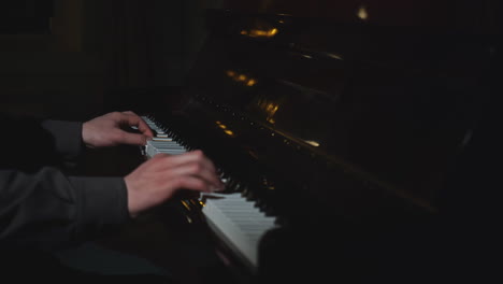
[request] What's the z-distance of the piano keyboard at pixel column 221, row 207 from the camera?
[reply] 1985 mm
